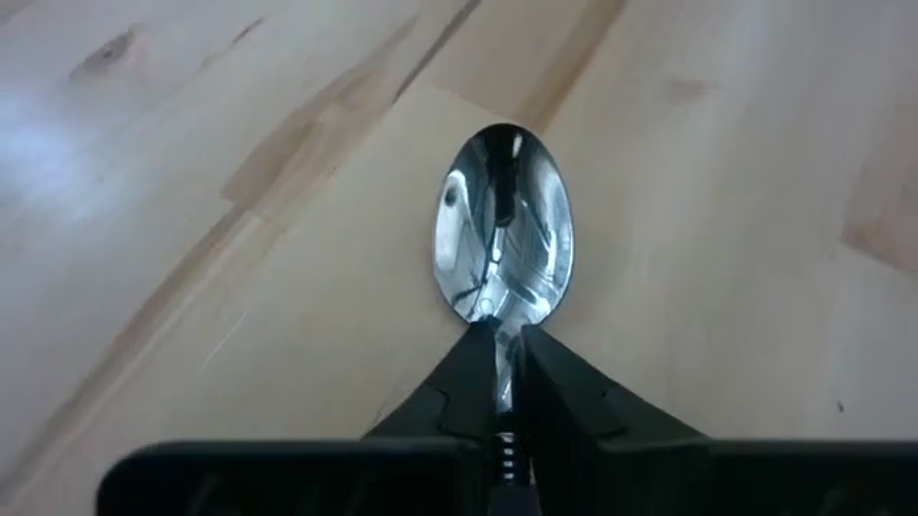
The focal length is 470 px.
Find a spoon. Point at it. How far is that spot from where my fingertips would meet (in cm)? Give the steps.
Where the fingertips would meet: pixel (506, 343), depth ~ 11.0 cm
Spoon: pixel (505, 222), depth ~ 9.7 cm
Forward = object depth - fingertip depth = 9.7 - 11.0 = -1.3 cm
Right of the fingertips ~ -0.1 cm
Down from the fingertips ~ -2.7 cm
Distance = sqrt(forward**2 + right**2 + down**2) = sqrt((-1.3)**2 + (-0.1)**2 + (-2.7)**2) = 3.0 cm
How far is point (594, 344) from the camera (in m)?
0.093
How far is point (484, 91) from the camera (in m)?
0.114
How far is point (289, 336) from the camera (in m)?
0.092
